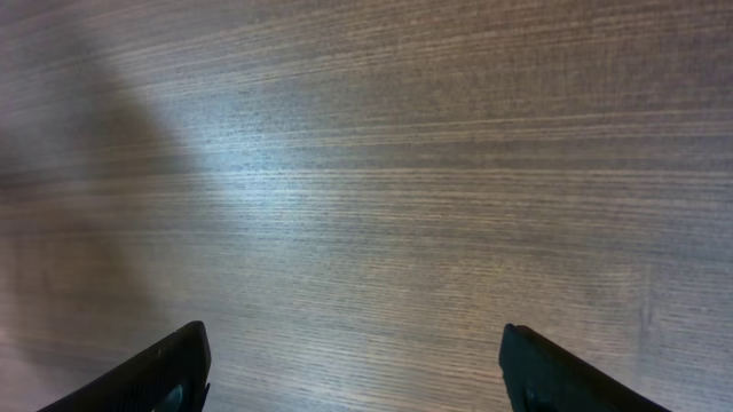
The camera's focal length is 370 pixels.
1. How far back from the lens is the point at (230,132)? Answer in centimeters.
24.4
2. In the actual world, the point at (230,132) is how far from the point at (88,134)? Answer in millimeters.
135
